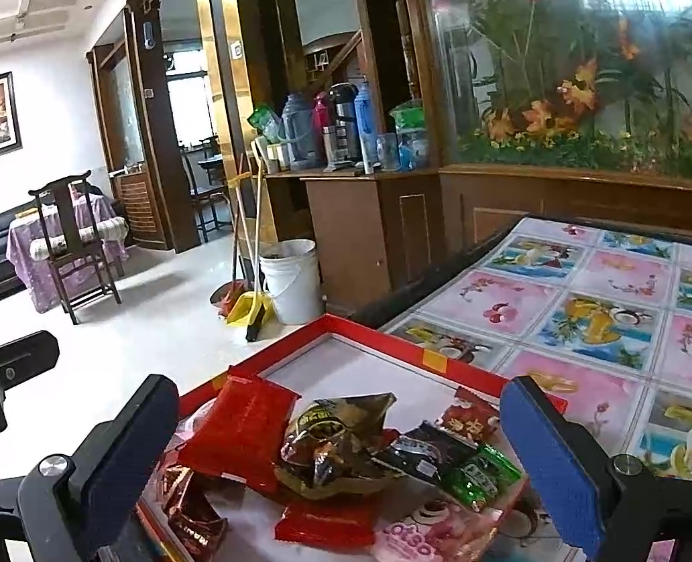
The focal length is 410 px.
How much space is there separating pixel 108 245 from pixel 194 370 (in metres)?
1.742

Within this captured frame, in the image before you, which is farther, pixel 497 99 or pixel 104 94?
pixel 104 94

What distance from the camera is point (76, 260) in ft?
8.033

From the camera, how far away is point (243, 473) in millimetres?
227

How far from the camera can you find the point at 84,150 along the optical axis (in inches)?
162.59

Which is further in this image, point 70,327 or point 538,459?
point 70,327

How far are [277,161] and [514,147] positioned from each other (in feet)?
3.830

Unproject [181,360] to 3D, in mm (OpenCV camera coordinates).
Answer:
(-825, 404, 1937)

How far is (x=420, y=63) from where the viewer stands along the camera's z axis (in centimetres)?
141.6

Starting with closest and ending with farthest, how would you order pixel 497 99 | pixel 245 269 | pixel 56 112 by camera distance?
1. pixel 497 99
2. pixel 245 269
3. pixel 56 112

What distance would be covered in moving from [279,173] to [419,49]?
909 millimetres

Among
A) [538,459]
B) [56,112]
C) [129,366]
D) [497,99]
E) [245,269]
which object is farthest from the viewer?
[56,112]

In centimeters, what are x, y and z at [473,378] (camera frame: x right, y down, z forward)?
(10.7, 8.2, 33.0)

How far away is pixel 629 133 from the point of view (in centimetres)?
107.7

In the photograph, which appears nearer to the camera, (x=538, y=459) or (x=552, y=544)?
(x=538, y=459)

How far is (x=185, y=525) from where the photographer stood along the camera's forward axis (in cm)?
22.0

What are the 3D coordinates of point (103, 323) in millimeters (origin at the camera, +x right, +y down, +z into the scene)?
(-1615, 298, 2410)

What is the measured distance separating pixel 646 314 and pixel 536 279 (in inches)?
6.59

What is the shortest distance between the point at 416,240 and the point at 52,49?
4.973 m

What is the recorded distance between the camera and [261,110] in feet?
6.424

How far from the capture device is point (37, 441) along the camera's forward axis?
1345 mm

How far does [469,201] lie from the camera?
1.520 m

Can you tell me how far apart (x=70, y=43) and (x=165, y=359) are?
443.2cm
